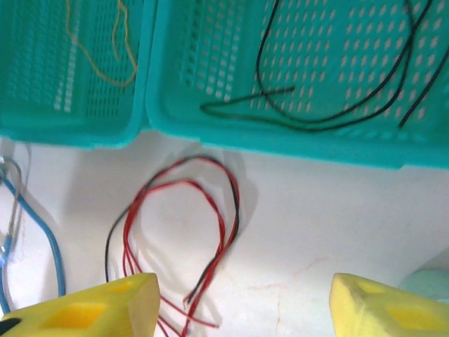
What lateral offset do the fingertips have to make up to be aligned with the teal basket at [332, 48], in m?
right: 0.085 m
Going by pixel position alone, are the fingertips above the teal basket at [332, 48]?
no
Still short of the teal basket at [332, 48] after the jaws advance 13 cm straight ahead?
yes
